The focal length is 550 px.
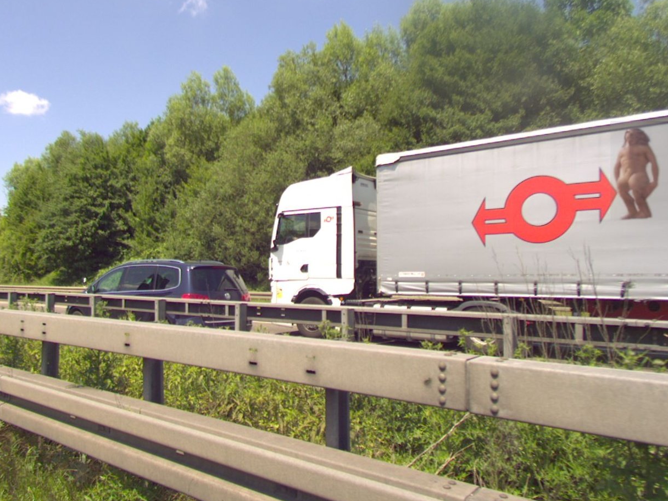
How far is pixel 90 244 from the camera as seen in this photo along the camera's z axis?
131ft

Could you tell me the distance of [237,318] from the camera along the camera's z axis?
216 inches

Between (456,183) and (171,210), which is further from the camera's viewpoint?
(171,210)

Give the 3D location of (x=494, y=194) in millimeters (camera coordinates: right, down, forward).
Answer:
(2909, -991, 10640)

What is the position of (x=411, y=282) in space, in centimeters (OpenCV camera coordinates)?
(154, 64, 1148)

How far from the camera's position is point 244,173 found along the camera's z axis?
31.3 m

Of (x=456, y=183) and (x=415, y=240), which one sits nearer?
(x=415, y=240)

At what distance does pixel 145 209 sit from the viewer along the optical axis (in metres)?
38.0

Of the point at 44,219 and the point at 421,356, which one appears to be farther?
the point at 44,219

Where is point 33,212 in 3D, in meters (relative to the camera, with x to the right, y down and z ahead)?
(-27.40, -3.44, 47.02)

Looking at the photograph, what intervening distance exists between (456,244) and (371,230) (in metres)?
2.56

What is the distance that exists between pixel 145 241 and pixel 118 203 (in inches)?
170

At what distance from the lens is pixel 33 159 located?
209 ft

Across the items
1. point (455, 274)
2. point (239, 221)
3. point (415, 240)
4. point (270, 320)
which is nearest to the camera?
point (270, 320)

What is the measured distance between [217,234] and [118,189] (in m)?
15.8

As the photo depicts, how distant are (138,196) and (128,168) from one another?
3559mm

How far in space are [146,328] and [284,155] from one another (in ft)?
78.4

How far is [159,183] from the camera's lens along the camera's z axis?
40.0 metres

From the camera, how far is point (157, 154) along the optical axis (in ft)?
145

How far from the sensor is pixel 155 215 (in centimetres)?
3779

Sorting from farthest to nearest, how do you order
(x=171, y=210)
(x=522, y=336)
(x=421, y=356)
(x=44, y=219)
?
(x=44, y=219) → (x=171, y=210) → (x=421, y=356) → (x=522, y=336)

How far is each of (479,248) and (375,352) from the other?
107 inches

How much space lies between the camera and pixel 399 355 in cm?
1048
